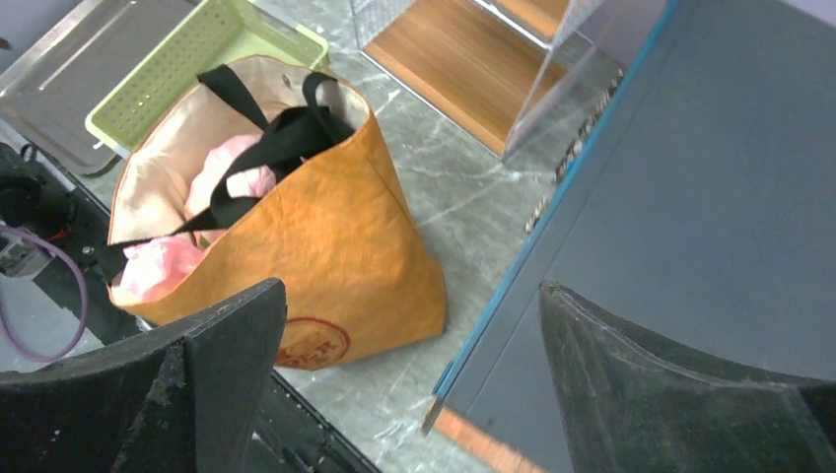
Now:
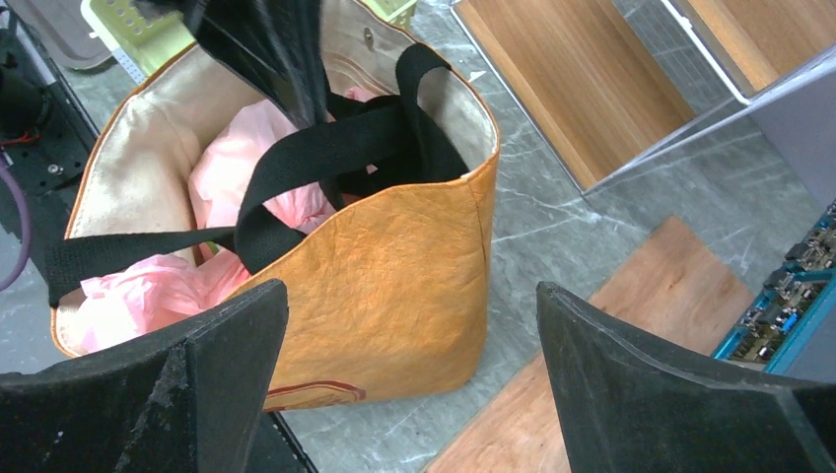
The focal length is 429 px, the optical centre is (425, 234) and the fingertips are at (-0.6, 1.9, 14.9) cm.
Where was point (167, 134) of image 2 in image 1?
[161, 178]
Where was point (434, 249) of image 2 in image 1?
[354, 200]
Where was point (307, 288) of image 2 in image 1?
[267, 236]
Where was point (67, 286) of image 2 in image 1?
[114, 271]
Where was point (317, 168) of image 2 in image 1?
[258, 161]
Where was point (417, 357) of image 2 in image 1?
[373, 289]
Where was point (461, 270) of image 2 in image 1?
[379, 211]
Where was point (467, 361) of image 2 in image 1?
[426, 297]
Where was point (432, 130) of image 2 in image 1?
[335, 123]
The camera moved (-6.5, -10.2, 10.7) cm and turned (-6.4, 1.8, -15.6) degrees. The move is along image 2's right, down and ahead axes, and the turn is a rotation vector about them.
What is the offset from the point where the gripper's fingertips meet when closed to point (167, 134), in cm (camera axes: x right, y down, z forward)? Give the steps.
Same point in image 1: (161, 178)
Lens distortion: small
Without the rotation = (161, 178) rotated by (6.4, -1.8, 15.6) degrees = (167, 52)
Parallax in y = 52 − 134 = -82 px
Pixels from centre = 52 − 234 = -182 px
Depth = (focal length × move down − pixels from centre × move ahead) / parallax = (429 × (-10.2) − (-182) × 10.7) / (-82) = (-4375.8 − (-1947.4)) / (-82) = -2428.4 / (-82) = 29.6 cm
Right of the camera ≈ -18.0 cm
Down from the camera ≈ -7.0 cm
From the fingertips = (right, down, depth) − fingertips = (-18.0, -7.0, 29.6) − (-0.6, 1.9, 14.9) = (-17.4, -8.9, 14.7) cm
Between the fingers? no
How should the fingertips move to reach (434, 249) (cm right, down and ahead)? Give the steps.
Same point in image 1: (354, 200)
Lens distortion: small
Without the rotation = (354, 200) rotated by (6.4, -1.8, 15.6) degrees = (357, 131)
Parallax in y = 131 − 249 = -118 px
Pixels from centre = 131 − 234 = -103 px
Depth = (focal length × move down − pixels from centre × move ahead) / parallax = (429 × (-10.2) − (-103) × 10.7) / (-118) = (-4375.8 − (-1102.1)) / (-118) = -3273.7 / (-118) = 27.7 cm
Right of the camera = (x − centre x) × depth / focal length = (434 − 425) × 27.7 / 429 = 0.6 cm
Down from the camera = (y − centre y) × depth / focal length = (249 − 234) × 27.7 / 429 = 1.0 cm
From the fingertips = (right, down, depth) − fingertips = (0.6, 1.0, 27.7) − (-0.6, 1.9, 14.9) = (1.2, -0.9, 12.8) cm
Between the fingers? no
